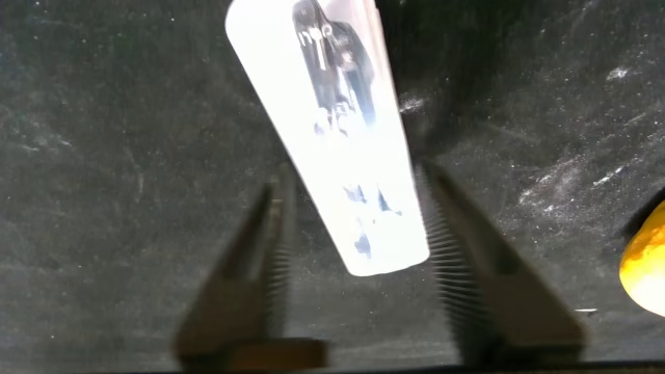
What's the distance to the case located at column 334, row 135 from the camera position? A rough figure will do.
99 mm
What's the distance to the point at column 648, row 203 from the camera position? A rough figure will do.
156 mm
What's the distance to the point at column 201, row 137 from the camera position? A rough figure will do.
112 mm
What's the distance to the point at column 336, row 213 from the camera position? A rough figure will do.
123 mm
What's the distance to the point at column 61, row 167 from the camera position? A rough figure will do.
115 mm
